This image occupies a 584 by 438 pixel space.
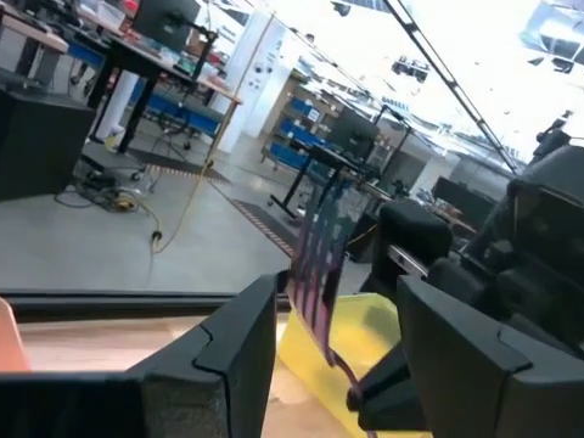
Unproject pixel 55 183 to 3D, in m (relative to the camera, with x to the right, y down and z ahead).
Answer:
(-1.446, -0.218, 2.437)

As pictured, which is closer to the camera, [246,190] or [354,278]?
[354,278]

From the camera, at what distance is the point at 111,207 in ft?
8.974

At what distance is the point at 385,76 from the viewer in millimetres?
5481

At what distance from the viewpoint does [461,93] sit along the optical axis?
4.995m

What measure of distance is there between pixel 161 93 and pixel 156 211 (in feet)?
3.879

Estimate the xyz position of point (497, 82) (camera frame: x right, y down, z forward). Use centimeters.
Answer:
(241.5, -161.1, 456.4)

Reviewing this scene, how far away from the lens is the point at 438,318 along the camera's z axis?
79 millimetres

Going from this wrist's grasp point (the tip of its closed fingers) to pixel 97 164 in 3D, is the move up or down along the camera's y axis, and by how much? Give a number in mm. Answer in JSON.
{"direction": "up", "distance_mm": 420}

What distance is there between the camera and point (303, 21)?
18.145ft

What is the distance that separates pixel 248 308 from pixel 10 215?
245.4cm

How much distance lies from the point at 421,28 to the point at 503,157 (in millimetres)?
2013

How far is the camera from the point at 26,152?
6.825 feet

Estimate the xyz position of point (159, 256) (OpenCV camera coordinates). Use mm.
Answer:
(-821, 233, 2475)

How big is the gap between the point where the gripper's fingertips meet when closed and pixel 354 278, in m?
3.861

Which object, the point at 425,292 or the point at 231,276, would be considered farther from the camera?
the point at 231,276

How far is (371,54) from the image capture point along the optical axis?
17.938 feet

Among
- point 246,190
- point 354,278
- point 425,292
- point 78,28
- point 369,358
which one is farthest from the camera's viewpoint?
point 246,190

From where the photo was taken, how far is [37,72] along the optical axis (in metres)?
2.393

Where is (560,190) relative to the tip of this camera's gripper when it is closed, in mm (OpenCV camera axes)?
(92, -31, 42)

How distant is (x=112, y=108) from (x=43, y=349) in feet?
11.485

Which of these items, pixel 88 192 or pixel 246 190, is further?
pixel 246 190

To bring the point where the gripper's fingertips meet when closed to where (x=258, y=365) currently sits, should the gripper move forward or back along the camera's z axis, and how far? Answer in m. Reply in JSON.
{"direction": "back", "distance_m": 0.028}

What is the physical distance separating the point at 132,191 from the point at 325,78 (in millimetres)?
3535

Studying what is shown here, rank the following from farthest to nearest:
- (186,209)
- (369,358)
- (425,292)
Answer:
(186,209) → (369,358) → (425,292)

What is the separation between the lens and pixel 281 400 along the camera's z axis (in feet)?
1.264

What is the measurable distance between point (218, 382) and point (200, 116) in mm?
4423
